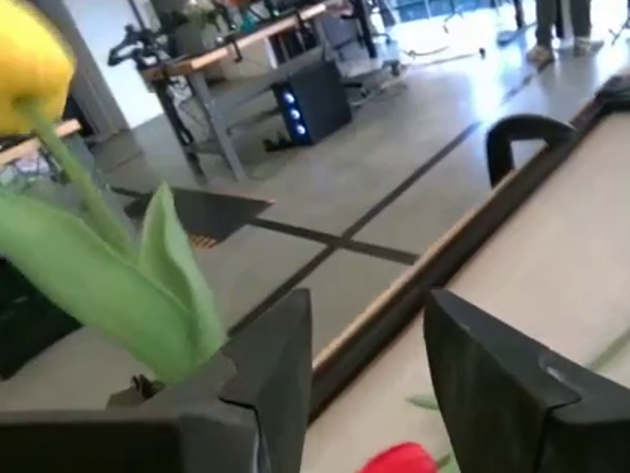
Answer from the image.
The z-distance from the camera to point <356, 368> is 0.373 meters.
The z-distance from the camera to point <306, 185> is 3.061 meters.
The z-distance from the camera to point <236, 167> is 3.552 meters.
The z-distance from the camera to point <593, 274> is 0.374 meters.
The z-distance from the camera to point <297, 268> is 2.254 meters.
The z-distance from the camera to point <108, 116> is 5.302 meters.
